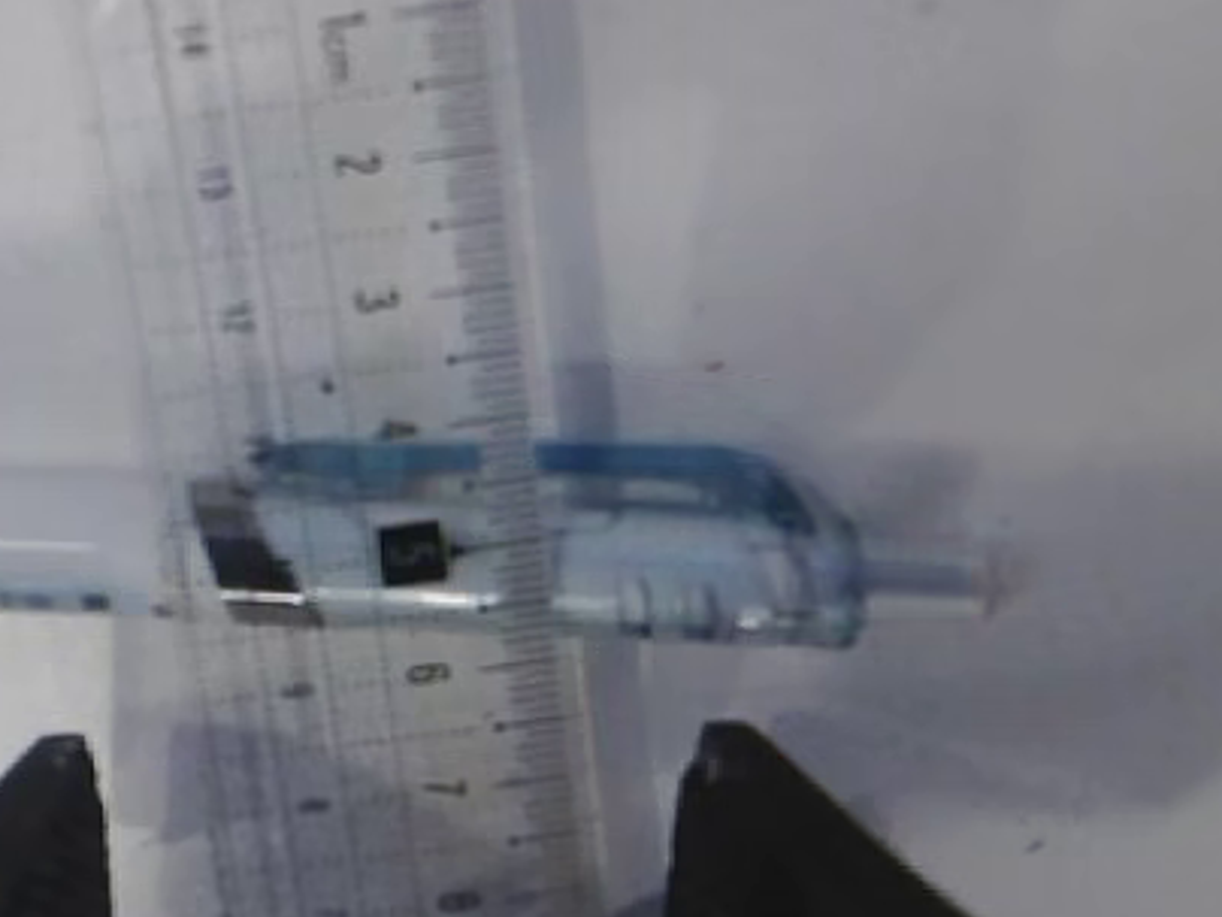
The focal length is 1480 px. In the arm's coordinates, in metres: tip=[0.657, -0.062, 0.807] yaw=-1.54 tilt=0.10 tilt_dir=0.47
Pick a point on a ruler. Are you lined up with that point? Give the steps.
Ruler: pixel (346, 488)
Spot straight below the gripper: (382, 744)
Offset right in the picture ~ -0.003 m
Offset up in the picture ~ 0.023 m
Picture right, in the arm's axes = (cos(yaw), sin(yaw)) = (cos(-1.54), sin(-1.54)) = (0.031, -1.000)
Picture up, in the arm's axes = (-sin(yaw), cos(yaw)) = (1.000, 0.031)
Move = offset right * picture right + offset up * picture up = -0.003 * (0.031, -1.000) + 0.023 * (1.000, 0.031) = (0.023, 0.004) m
Goal = tip + move = (0.657, -0.062) + (0.023, 0.004) = (0.680, -0.058) m
Length of the move = sqrt(0.023**2 + 0.004**2) = 0.023 m
Lined up (within 0.02 m)? 0.023 >= 0.02, so no
